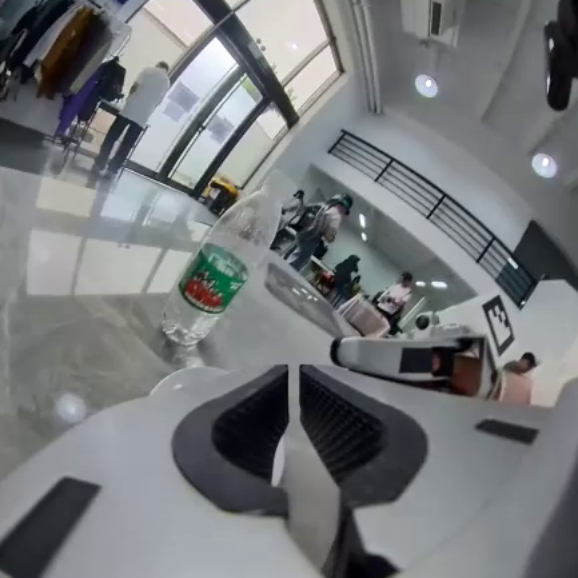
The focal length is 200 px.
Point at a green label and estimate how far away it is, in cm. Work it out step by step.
Pixel: (212, 278)
Edges: (189, 264), (234, 295)
Apparent size = √((234 − 189)² + (295 − 264)²) = 55 px
True size ≈ 5.9 cm
Distance from the camera = focal length × true size / apparent size = 200 × 5.9 / 55 = 21.5 cm
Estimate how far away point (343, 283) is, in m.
3.504
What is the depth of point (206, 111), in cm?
257.8
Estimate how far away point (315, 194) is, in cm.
551.6
